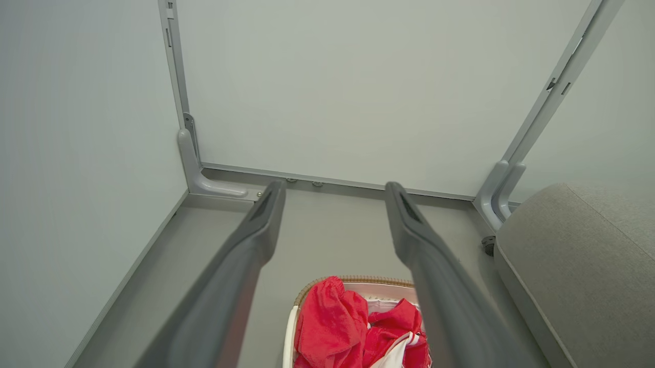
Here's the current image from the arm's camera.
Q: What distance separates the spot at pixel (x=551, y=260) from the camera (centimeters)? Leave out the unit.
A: 49.6
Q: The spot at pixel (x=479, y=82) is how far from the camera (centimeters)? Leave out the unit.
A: 66.3
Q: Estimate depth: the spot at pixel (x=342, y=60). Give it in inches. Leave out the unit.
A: 24.6
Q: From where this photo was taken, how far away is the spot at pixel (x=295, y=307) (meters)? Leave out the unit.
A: 0.402
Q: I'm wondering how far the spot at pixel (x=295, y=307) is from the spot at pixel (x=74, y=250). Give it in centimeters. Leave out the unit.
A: 33.4
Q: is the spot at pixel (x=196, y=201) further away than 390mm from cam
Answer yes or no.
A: Yes.
